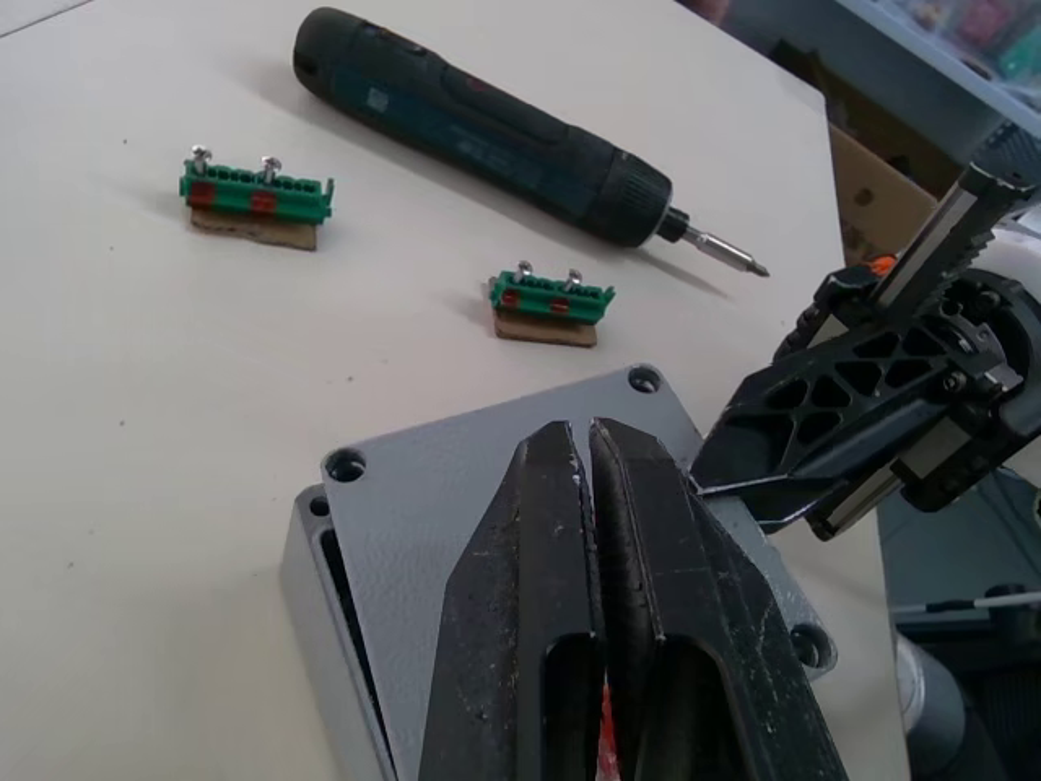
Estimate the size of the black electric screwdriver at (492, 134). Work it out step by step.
Physical span ≈ 23.3 cm
Edges: (299, 37), (767, 272)
Span in pixels = √((767 − 299)² + (272 − 37)²) = 524 px
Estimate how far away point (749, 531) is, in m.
0.124
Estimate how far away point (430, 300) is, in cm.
23.7
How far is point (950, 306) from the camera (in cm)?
16.6
